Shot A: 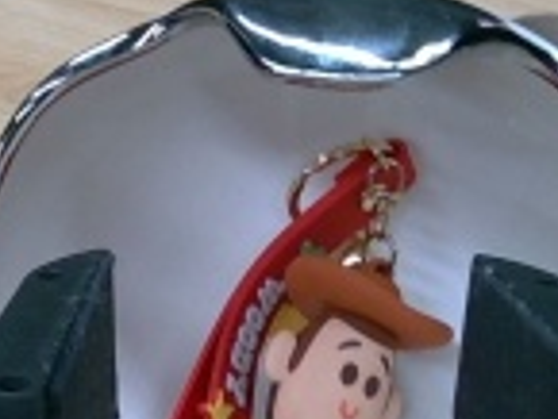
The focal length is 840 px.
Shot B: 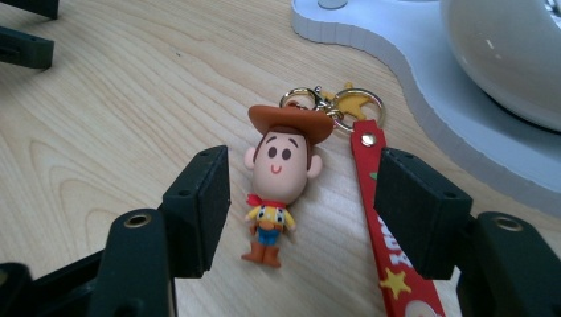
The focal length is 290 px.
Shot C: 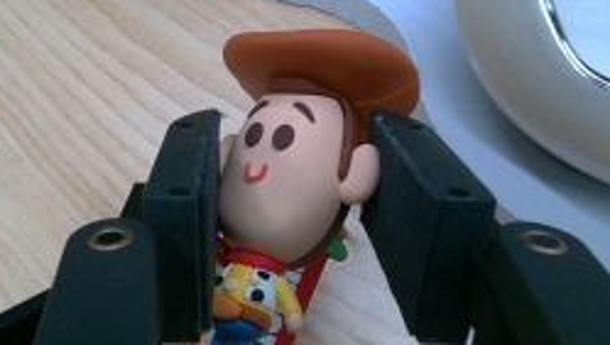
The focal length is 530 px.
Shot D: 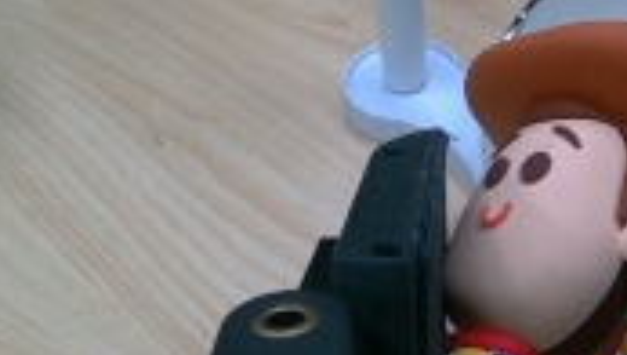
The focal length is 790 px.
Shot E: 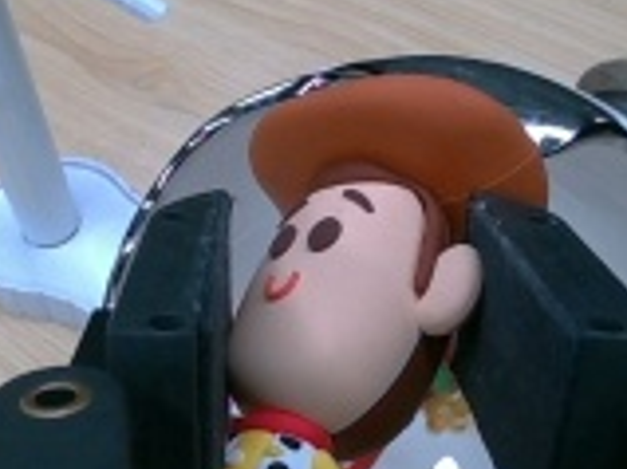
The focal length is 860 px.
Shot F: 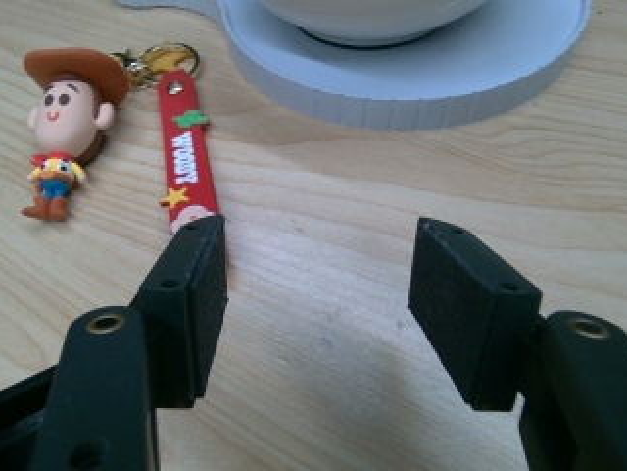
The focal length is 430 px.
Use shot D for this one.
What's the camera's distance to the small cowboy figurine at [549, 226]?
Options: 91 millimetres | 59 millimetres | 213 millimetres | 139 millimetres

91 millimetres

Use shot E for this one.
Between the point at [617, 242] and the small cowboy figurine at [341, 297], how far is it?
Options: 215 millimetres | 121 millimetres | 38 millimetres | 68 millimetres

121 millimetres

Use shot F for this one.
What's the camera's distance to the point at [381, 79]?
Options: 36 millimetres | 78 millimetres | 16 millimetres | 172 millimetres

172 millimetres

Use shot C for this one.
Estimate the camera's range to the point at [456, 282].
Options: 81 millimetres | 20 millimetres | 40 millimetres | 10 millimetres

81 millimetres

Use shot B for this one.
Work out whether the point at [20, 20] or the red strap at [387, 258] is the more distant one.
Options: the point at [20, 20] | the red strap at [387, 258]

the point at [20, 20]

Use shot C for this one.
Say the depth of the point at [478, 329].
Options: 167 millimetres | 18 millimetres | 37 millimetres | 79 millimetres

79 millimetres

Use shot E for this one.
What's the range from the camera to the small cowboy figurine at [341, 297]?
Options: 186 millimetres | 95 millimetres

95 millimetres

